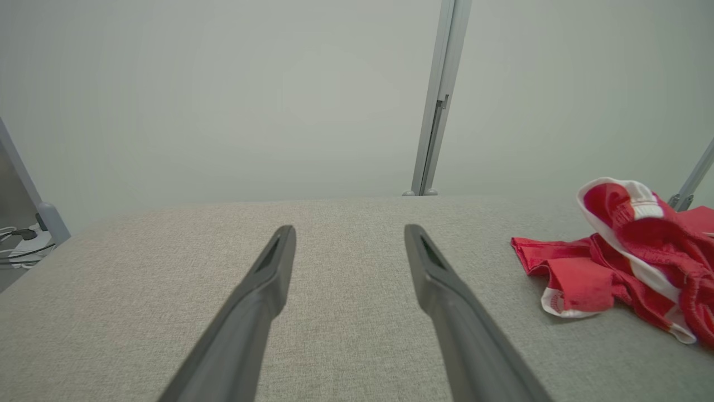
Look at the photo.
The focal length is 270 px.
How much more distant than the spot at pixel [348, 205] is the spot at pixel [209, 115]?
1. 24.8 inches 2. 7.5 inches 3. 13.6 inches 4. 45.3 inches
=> 2
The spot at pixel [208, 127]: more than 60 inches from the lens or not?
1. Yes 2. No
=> 2
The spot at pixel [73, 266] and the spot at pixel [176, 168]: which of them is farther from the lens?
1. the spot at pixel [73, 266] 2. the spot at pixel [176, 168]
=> 2
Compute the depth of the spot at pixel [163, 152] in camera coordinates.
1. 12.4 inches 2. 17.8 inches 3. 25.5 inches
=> 3
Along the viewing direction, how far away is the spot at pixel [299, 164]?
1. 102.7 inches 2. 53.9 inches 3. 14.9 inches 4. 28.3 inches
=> 4
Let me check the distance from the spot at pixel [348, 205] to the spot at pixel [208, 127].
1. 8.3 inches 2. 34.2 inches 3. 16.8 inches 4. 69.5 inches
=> 3
